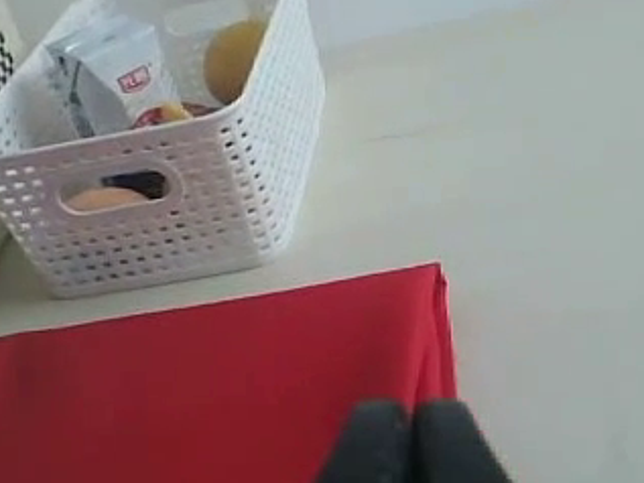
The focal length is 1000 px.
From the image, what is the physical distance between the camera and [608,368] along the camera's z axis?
372 mm

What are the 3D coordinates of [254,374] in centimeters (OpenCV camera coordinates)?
(-2.7, 5.3, 40.8)

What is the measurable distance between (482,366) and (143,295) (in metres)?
0.189

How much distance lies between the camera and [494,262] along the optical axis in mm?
442

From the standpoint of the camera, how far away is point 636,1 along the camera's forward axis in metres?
0.615

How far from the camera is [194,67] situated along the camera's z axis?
64.7 cm

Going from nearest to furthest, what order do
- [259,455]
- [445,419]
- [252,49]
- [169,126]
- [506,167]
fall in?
[445,419], [259,455], [169,126], [506,167], [252,49]

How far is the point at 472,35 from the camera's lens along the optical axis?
2.096 ft

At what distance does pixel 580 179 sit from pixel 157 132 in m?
0.200

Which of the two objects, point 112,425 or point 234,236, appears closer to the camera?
point 112,425

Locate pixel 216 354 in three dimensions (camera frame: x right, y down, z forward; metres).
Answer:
(-0.044, 0.047, 0.425)

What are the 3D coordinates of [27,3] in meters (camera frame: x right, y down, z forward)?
(-0.194, -0.159, 0.678)

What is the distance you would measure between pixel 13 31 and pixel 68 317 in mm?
213

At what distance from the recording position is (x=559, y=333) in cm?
39.3

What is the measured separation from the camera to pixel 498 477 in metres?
0.097

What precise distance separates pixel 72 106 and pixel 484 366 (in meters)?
0.264

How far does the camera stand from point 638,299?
39.7 cm

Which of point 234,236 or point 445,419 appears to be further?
point 234,236

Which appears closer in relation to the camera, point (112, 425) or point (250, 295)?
point (112, 425)

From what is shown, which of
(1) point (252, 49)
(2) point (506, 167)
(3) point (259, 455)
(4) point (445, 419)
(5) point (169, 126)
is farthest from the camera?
(1) point (252, 49)

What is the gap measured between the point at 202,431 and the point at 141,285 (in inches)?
5.25

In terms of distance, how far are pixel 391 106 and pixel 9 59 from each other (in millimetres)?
230

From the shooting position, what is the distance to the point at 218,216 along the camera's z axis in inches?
18.70
